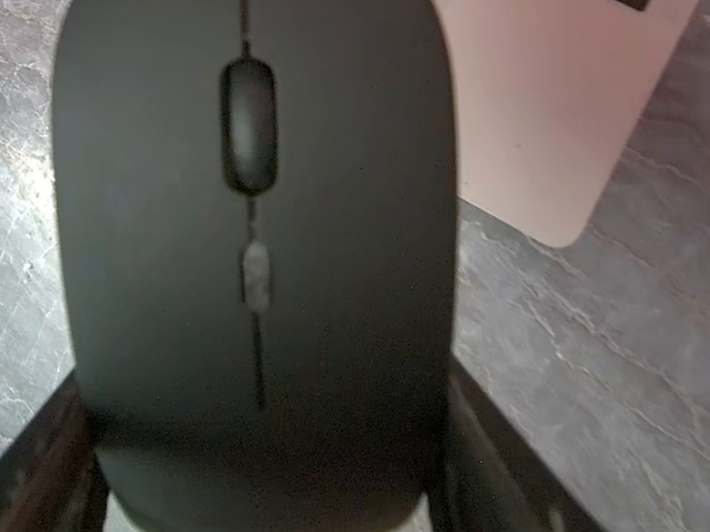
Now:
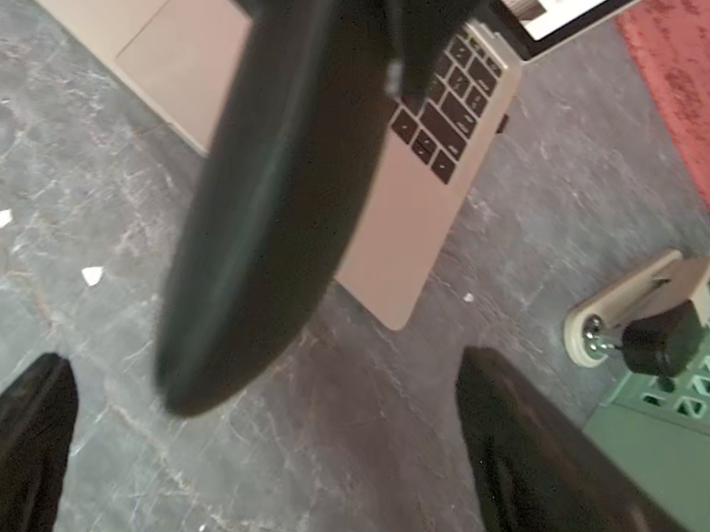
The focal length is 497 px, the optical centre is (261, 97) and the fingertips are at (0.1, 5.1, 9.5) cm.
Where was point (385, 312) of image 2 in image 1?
[537, 225]
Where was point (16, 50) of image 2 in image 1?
[29, 11]
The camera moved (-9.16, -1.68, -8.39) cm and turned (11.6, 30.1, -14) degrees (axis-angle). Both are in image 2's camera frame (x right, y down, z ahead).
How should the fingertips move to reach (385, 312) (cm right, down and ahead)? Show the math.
In image 1: (537, 225)
Lens distortion: small
Without the rotation = (537, 225) rotated by (-11.6, -30.1, 14) degrees = (214, 349)
Parallax in x = 214 - 385 = -171 px
Pixels from centre = 214 - 261 = -47 px
Depth = (focal length × move right - pixels from centre × move ahead) / parallax = (497 × (-9.16) - (-47) × (-8.39)) / (-171) = (-4552.52 - 394.33) / (-171) = -4946.85 / (-171) = 28.9 cm
Right of the camera ≈ 7.2 cm
Down from the camera ≈ 11.7 cm
From the fingertips = (right, down, depth) - fingertips = (7.2, 11.7, 28.9) - (0.1, 5.1, 9.5) = (7.1, 6.6, 19.4) cm
Between the fingers? no
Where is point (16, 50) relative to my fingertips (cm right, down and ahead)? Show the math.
In image 1: (29, 11)
Lens distortion: small
Without the rotation = (29, 11) rotated by (-11.6, -30.1, 14) degrees = (-389, -27)
Parallax in x = -389 - 16 = -405 px
Pixels from centre = -389 - 261 = -650 px
Depth = (focal length × move right - pixels from centre × move ahead) / parallax = (497 × (-9.16) - (-650) × (-8.39)) / (-405) = (-4552.52 - 5453.5) / (-405) = -10006.02 / (-405) = 24.7 cm
Right of the camera = (x - centre x) × depth / focal length = (16 - 261) × 24.7 / 497 = -12.2 cm
Down from the camera = (y - centre y) × depth / focal length = (50 - 97) × 24.7 / 497 = -2.3 cm
From the fingertips = (right, down, depth) - fingertips = (-12.2, -2.3, 24.7) - (0.1, 5.1, 9.5) = (-12.3, -7.4, 15.2) cm
Between the fingers? no
